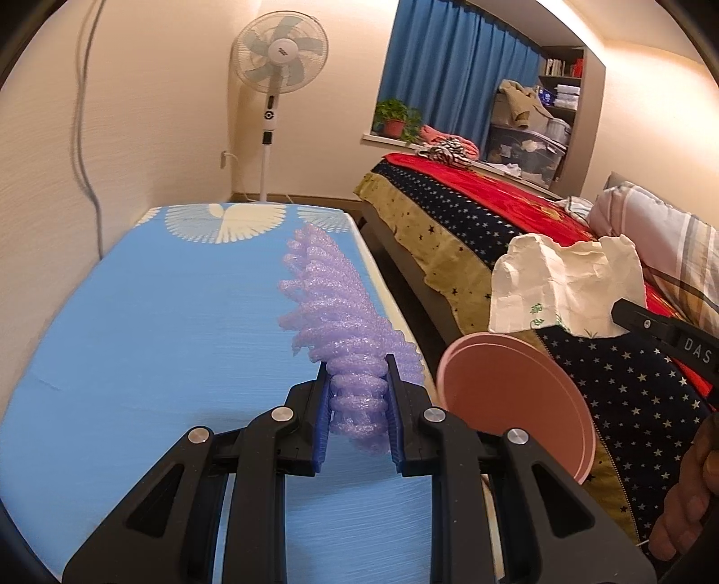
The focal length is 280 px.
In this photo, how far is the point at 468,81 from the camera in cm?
181.3

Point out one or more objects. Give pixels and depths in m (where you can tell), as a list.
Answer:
- paper (566,288): 0.172 m
- bin (517,400): 0.368 m
- standing fan (277,90): 1.014 m
- purple foam net sleeve (335,306)

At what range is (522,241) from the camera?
0.21 meters

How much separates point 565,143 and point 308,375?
9.475ft

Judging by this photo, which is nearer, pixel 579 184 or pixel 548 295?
pixel 548 295

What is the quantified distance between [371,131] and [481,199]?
126.5 centimetres

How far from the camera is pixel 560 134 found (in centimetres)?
173.4

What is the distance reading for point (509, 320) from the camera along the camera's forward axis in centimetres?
19.2

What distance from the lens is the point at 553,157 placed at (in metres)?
1.77

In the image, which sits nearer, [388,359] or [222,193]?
[388,359]

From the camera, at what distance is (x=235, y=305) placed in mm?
308

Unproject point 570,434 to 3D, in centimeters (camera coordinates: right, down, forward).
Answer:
(29.6, 19.8, 26.7)

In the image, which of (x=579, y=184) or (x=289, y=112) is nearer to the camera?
(x=289, y=112)

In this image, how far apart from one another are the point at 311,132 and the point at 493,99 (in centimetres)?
184.4

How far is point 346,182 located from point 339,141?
261mm

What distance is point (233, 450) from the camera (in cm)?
6.5

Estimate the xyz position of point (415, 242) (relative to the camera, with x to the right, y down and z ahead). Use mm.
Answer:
(157, -145, 770)

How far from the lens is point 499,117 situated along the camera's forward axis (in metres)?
1.90
